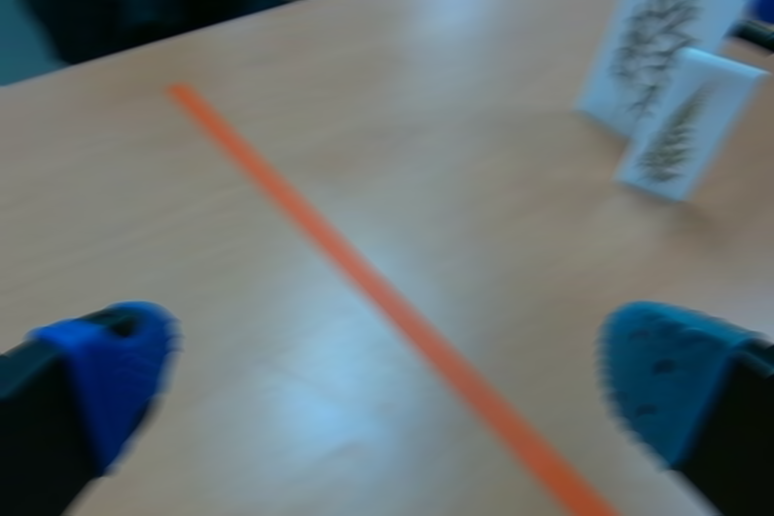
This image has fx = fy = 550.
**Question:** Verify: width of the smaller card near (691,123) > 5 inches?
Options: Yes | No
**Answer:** No

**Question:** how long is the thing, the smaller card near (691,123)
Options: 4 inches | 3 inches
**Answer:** 4 inches

